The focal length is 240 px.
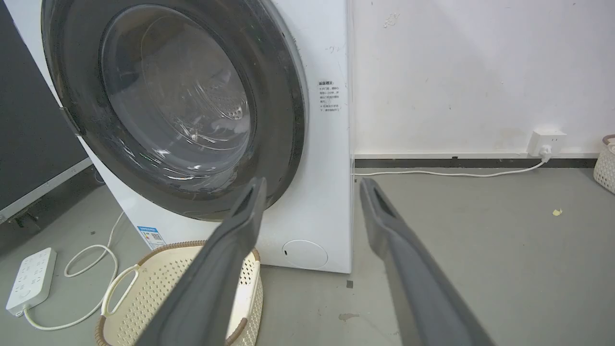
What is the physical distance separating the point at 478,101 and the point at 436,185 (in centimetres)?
32.7

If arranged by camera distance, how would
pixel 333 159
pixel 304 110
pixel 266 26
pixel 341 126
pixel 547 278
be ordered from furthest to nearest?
pixel 547 278, pixel 333 159, pixel 341 126, pixel 304 110, pixel 266 26

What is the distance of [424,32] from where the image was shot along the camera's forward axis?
2.405 feet

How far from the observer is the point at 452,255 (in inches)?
24.73

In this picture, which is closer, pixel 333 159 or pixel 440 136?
pixel 333 159

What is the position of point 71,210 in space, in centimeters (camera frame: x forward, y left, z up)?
(105.3, 108.3, -18.7)

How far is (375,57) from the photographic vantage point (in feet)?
2.614

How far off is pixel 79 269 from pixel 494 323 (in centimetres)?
117.5

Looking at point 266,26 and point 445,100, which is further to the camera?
point 445,100

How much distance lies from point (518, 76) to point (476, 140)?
0.244 metres

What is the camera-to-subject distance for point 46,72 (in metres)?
0.440

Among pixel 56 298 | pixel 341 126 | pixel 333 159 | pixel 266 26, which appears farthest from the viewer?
pixel 56 298

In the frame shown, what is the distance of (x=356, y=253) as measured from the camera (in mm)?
675

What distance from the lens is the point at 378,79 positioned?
83.0cm

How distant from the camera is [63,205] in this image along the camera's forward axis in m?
1.099

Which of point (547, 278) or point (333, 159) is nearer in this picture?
point (333, 159)

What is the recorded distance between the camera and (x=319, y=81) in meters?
0.348

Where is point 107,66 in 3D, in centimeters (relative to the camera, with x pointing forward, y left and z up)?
(41.6, 36.0, 19.0)

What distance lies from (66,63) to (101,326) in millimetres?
484

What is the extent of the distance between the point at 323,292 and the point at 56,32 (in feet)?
2.428

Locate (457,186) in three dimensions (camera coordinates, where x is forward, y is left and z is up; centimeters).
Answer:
(86.0, -56.9, -5.8)

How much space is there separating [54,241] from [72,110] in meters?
0.793

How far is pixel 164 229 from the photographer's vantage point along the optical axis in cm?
64.2
